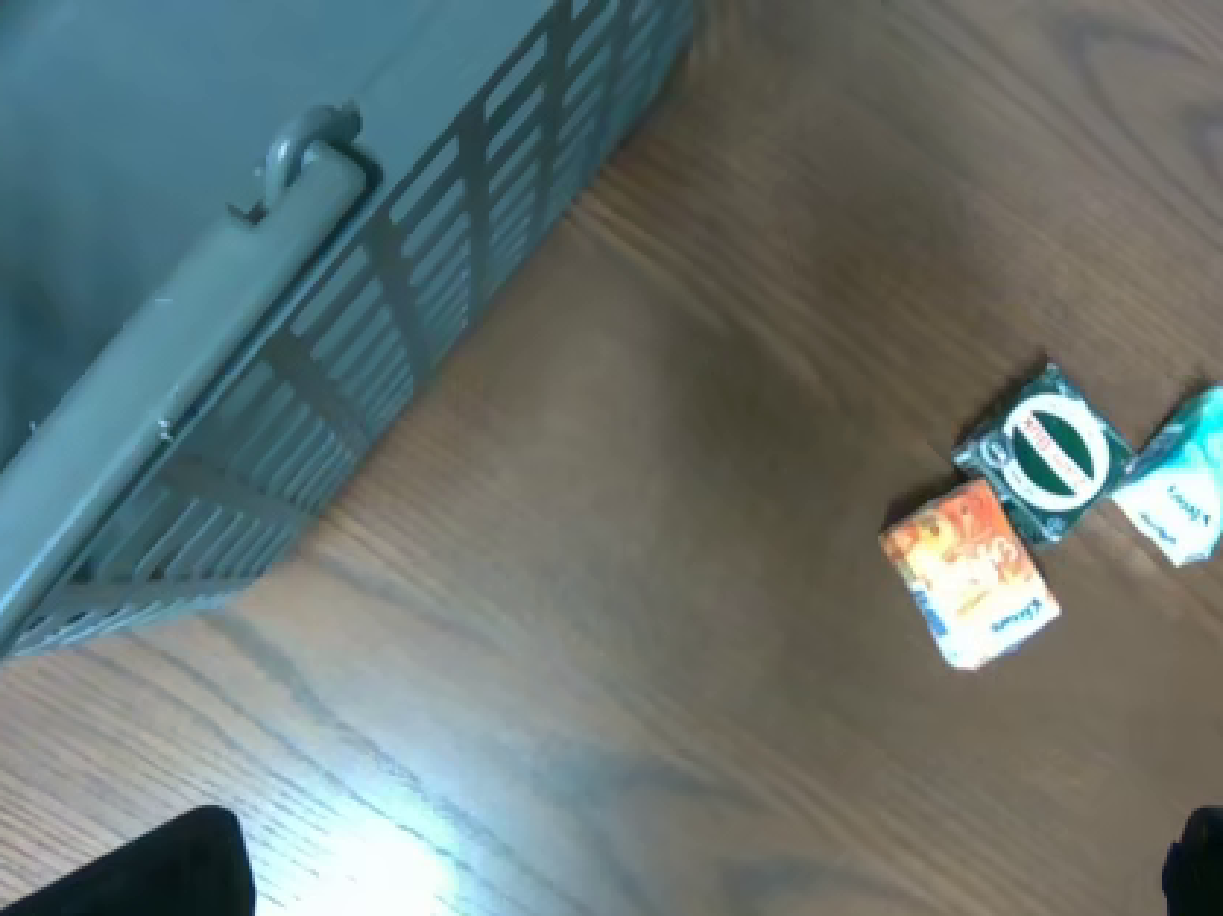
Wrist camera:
[request] After a left-right mirror of this image, would the package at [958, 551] sit in the right or left half?
[reply] left
[request] Which vertical rule-of-thirds line is the package nearer to: right or left?
[reply] right
